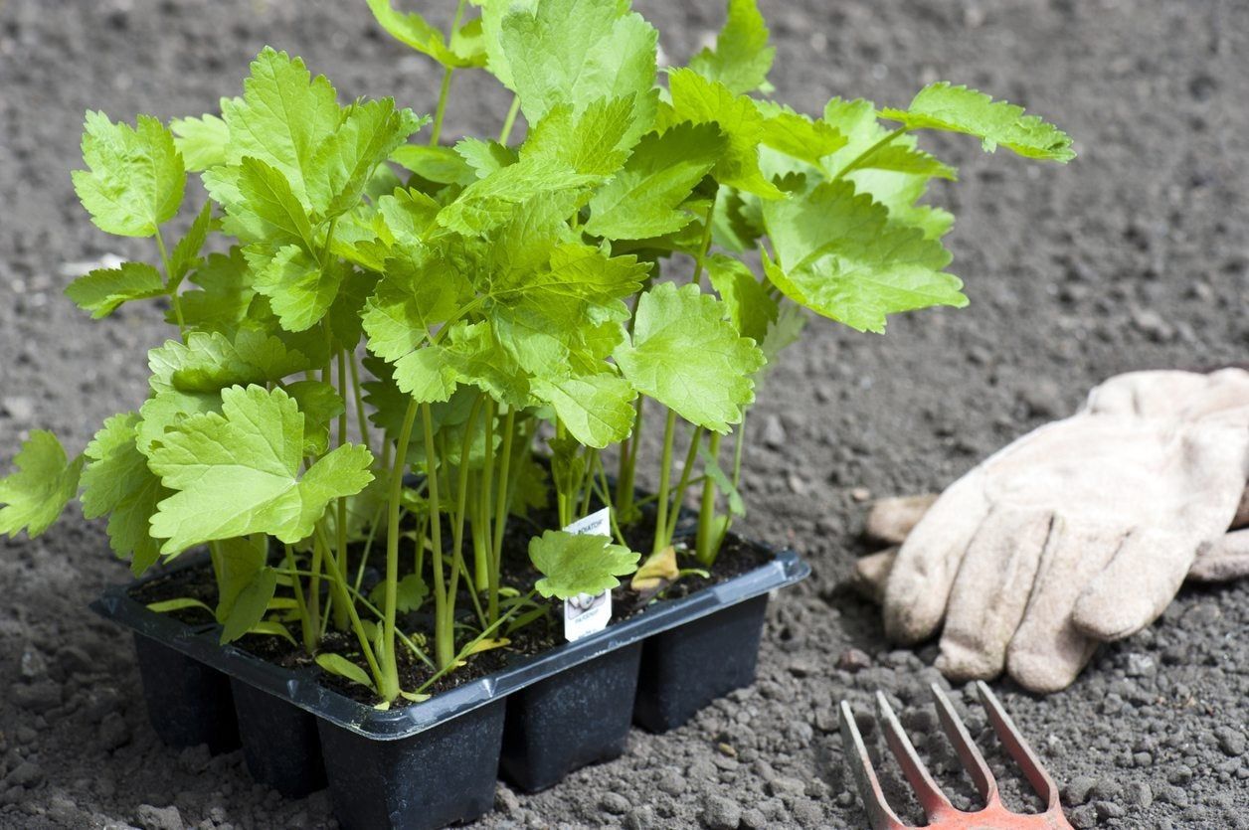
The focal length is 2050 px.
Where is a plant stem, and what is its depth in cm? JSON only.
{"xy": [393, 557], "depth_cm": 67.9}
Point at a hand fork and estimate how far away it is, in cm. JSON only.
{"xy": [971, 762], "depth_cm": 73.1}
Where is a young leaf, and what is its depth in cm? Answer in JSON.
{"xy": [249, 473], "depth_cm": 61.6}
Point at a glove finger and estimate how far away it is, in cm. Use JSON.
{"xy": [991, 593], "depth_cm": 81.6}
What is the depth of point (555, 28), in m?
0.66
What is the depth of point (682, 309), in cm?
66.7
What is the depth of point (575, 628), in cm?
71.5
